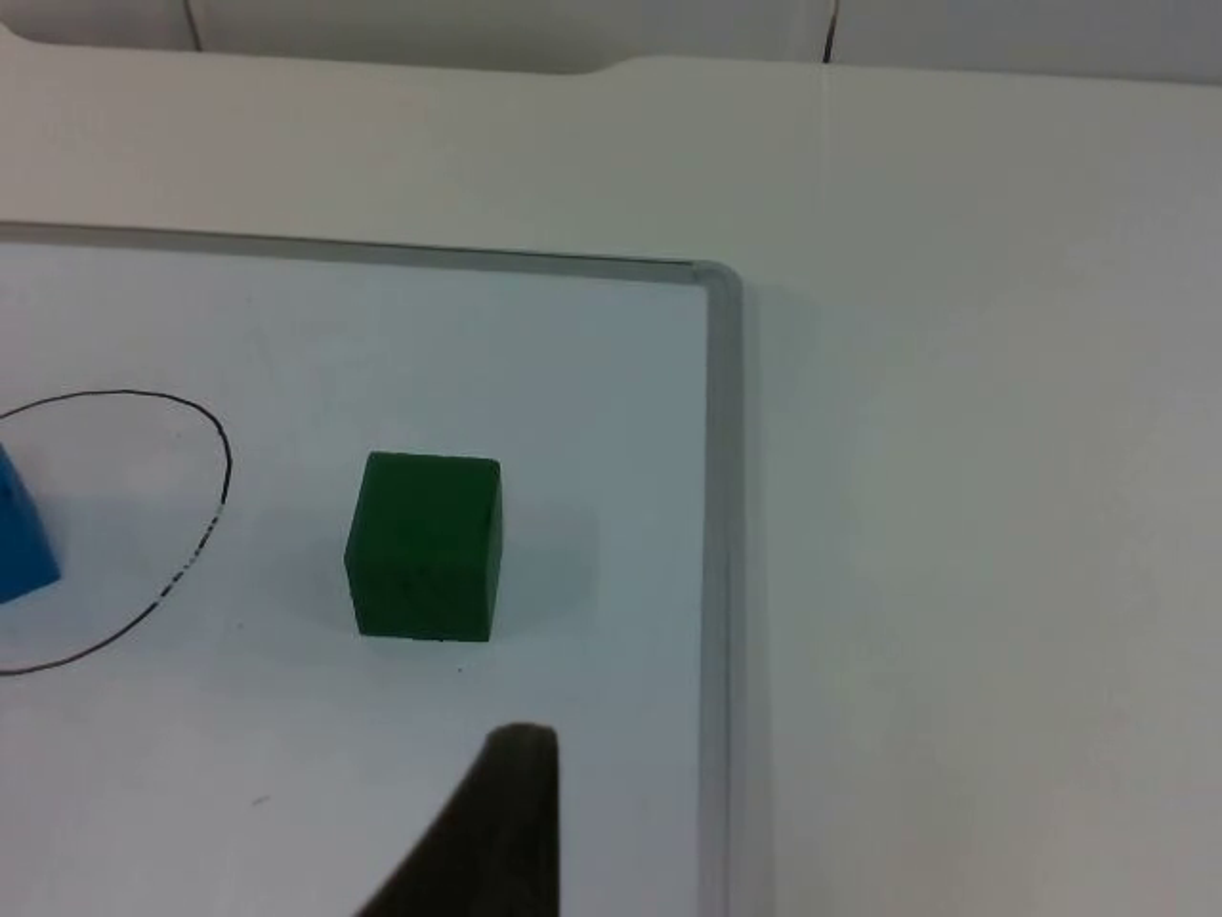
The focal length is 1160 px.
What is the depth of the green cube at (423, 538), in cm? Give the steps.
Physical size ≈ 6.9 cm
Edge pixels: (417, 639), (429, 454)
Size in the image = √((429 − 417)² + (639 − 454)²) = 185 px
Distance = focal length × physical size ÷ size in the image = 1160 × 6.9 ÷ 185 = 43.3 cm
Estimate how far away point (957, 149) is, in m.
0.66
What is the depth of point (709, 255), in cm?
59.2
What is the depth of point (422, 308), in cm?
55.5
